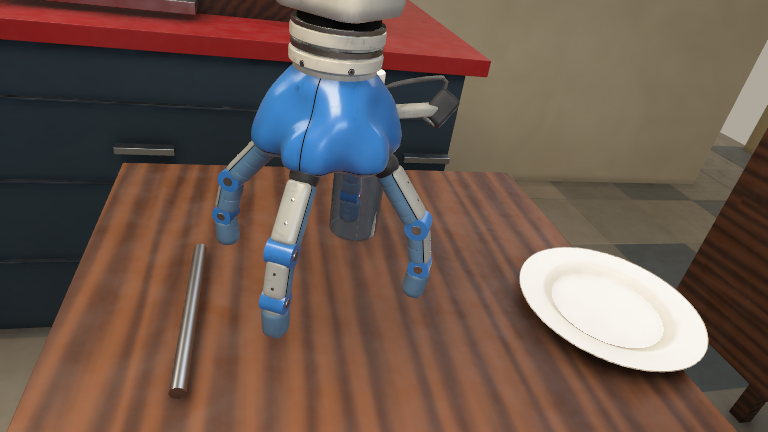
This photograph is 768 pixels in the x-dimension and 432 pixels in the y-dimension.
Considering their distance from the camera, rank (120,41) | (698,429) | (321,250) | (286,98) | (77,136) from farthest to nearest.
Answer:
(77,136) → (120,41) → (321,250) → (698,429) → (286,98)

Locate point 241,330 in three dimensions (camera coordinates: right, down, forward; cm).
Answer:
(-15.7, 12.6, 56.5)

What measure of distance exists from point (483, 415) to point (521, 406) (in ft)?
0.150

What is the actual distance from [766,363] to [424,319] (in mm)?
879

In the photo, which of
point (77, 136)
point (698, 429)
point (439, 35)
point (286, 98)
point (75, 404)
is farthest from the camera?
point (439, 35)

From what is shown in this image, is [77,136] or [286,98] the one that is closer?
[286,98]

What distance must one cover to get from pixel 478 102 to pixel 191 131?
162.4cm

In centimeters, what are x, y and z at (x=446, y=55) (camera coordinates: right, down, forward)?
(16.4, -42.0, 134.1)

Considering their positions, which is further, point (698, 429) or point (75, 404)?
point (698, 429)

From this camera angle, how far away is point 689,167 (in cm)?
312.4

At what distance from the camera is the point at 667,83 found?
9.051ft

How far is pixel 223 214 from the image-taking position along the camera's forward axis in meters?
0.400

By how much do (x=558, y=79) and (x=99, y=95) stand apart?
2.125 metres

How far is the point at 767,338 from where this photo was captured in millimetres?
1057

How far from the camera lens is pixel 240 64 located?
125.2 centimetres

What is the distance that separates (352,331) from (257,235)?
221mm

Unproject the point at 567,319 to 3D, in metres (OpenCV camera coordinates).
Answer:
(0.233, 0.132, 0.651)

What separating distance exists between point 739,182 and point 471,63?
0.678 m

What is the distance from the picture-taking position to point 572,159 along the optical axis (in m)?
2.894

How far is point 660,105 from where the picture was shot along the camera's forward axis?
282.7cm

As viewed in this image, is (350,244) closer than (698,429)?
No

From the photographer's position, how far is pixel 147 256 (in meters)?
0.649

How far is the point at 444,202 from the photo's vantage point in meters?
0.880
